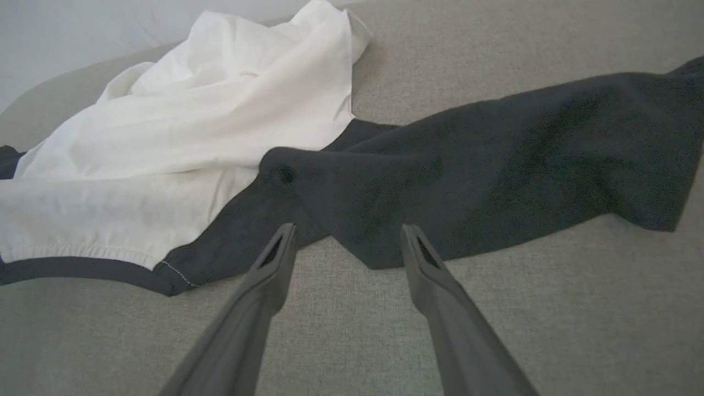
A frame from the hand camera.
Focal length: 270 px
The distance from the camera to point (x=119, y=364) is 17.3 centimeters.
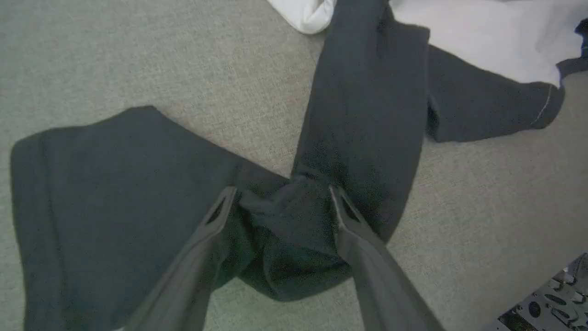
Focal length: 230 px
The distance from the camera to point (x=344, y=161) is 12.1 centimeters.
